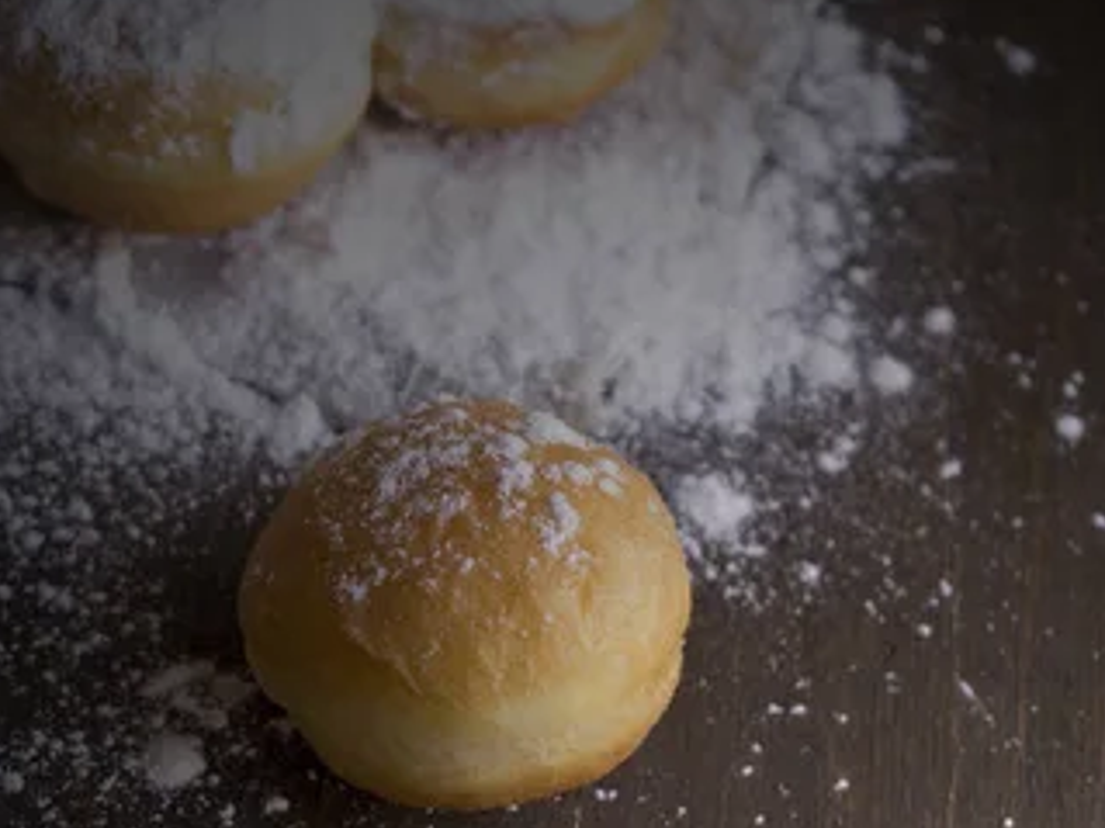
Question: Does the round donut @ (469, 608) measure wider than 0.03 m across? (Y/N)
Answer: Y

